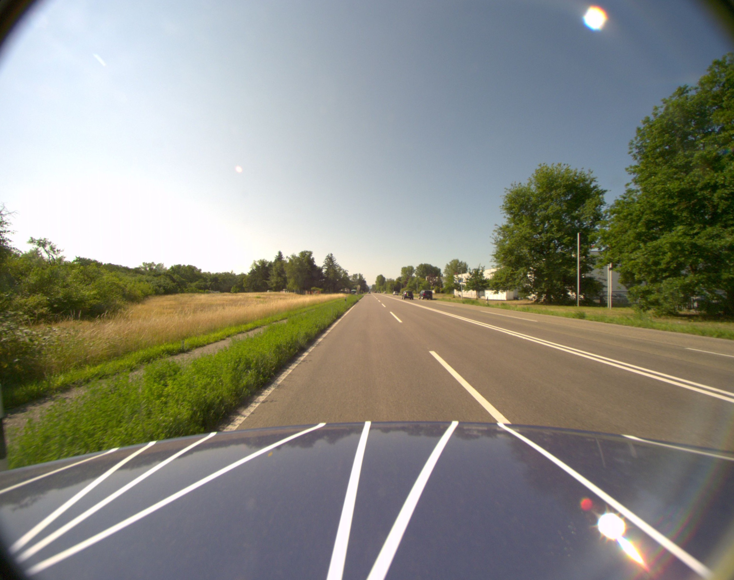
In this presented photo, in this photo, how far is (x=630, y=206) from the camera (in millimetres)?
16622

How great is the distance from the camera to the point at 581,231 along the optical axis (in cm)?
2781

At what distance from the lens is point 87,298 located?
1790 centimetres

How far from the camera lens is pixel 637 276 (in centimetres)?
1505

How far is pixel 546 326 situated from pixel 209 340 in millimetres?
13659

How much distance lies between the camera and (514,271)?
29.7 m

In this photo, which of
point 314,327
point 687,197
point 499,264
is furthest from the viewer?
point 499,264

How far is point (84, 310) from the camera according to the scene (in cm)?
1801

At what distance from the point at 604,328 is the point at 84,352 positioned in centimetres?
1710

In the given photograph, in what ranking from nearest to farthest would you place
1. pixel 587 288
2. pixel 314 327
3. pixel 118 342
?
1. pixel 118 342
2. pixel 314 327
3. pixel 587 288

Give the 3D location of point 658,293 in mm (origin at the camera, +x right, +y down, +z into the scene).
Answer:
(18253, 43, 16235)

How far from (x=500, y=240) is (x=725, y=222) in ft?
56.3

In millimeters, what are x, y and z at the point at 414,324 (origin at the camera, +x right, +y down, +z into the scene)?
(2168, 1482, 11994)

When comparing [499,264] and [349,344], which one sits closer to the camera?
[349,344]

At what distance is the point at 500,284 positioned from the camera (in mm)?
30397

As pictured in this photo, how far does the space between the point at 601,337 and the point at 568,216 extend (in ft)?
86.7

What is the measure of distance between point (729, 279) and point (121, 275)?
61036 mm

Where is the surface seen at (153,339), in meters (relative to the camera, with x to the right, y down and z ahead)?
(-6.51, 1.42, 7.82)

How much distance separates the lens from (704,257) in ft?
43.7

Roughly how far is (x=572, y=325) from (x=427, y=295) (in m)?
30.3

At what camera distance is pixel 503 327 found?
34.9 ft

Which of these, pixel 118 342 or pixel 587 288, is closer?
pixel 118 342

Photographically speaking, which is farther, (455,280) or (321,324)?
(455,280)
